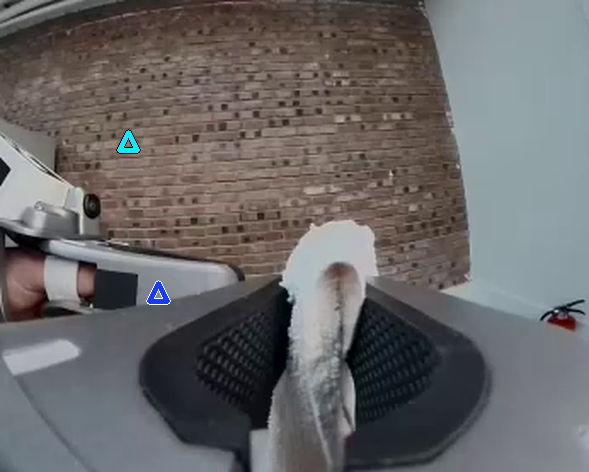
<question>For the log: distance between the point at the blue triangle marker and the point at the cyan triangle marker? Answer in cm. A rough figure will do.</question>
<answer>165</answer>
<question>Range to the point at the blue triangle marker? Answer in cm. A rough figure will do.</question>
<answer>12</answer>
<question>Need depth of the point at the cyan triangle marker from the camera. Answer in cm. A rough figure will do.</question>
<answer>136</answer>
